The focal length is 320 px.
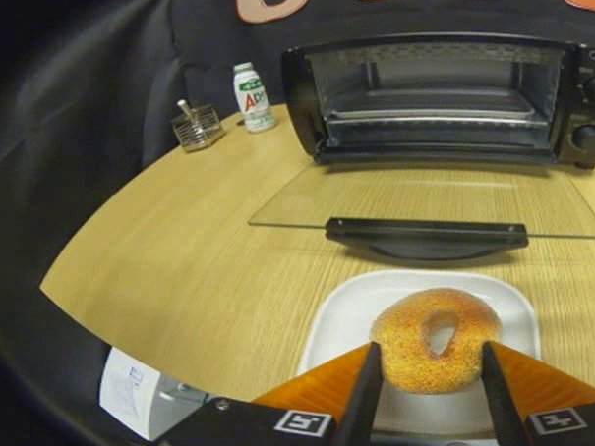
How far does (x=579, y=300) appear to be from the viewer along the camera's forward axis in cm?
14.3

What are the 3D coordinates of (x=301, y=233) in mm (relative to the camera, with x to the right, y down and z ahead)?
(3, 11, 306)

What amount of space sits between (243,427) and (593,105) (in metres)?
0.371

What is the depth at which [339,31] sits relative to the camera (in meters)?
0.820

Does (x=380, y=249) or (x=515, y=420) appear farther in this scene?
(x=380, y=249)

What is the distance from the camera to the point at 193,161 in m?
0.637

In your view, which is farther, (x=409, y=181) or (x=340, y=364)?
(x=409, y=181)

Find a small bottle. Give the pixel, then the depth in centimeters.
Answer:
(253,96), 64.2 centimeters

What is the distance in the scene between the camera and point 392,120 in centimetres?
33.4

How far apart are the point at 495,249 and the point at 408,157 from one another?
0.190 metres

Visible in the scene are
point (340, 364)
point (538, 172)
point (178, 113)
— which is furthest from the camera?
point (178, 113)

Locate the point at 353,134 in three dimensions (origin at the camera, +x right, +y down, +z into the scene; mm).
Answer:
(61, -123, 372)

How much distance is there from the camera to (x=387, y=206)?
302 millimetres

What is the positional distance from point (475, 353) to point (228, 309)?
7.43 inches

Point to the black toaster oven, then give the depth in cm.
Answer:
(453, 100), 35.7 cm

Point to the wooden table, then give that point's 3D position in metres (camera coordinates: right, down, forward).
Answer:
(188, 265), at (-0.117, 0.046, 0.318)

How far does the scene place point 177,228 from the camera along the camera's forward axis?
0.395 meters

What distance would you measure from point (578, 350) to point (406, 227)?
0.147 metres

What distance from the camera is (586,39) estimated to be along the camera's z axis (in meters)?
0.442

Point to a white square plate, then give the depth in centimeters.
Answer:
(355,305), 20.8 centimeters

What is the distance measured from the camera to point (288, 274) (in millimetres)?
262

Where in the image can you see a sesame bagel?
[424,363]

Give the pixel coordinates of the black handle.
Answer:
(427,236)
